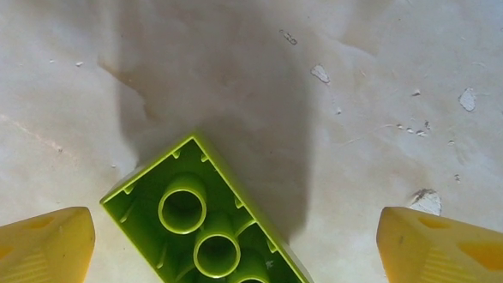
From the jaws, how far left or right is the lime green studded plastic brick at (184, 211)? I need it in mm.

For the lime green studded plastic brick at (184, 211): 16 millimetres to the left.

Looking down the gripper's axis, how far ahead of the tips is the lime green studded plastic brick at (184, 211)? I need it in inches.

The lime green studded plastic brick at (184, 211) is 0.3 inches ahead.

